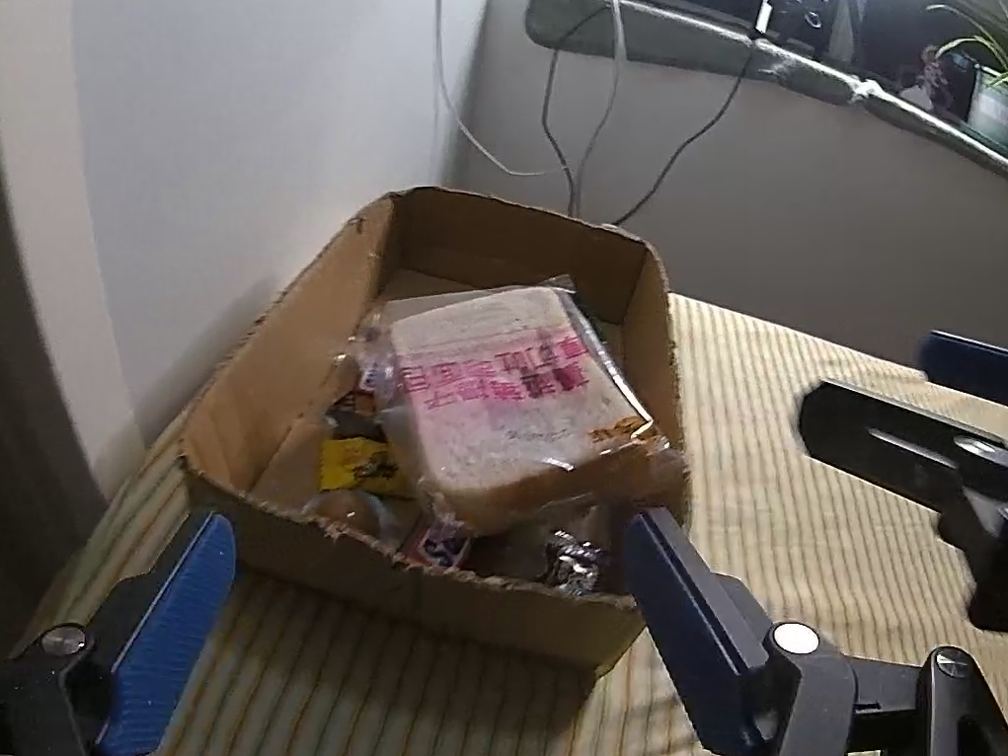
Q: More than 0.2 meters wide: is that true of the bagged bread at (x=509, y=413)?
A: nope
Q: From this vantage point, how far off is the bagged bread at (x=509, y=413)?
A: 21.6 centimeters
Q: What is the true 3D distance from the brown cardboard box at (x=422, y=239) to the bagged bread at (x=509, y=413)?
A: 20.6 centimeters
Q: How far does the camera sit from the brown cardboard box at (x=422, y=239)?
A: 39.5 centimeters
